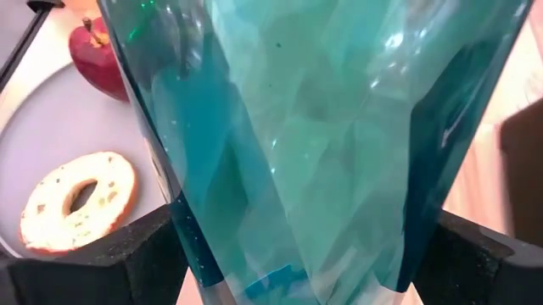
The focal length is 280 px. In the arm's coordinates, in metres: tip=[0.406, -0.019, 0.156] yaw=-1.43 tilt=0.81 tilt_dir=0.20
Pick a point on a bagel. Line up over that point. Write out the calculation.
Bagel: pixel (57, 230)
Where the gripper would land: (292, 249)
Gap right in the picture ≈ -0.213 m
Gap up in the picture ≈ 0.015 m
Picture right, in the arm's axes = (cos(yaw), sin(yaw)) = (cos(-1.43), sin(-1.43)) = (0.140, -0.990)
Picture up, in the arm's axes = (-sin(yaw), cos(yaw)) = (0.990, 0.140)
Move = gap right × picture right + gap up × picture up = -0.213 × (0.140, -0.990) + 0.015 × (0.990, 0.140) = (-0.015, 0.213) m
Goal = tip + move = (0.406, -0.019) + (-0.015, 0.213) = (0.391, 0.194) m
Distance to move = √((-0.015)² + 0.213²) = 0.214 m
Lined up before the move (within 0.02 m)? 0.214 ≥ 0.02, so no
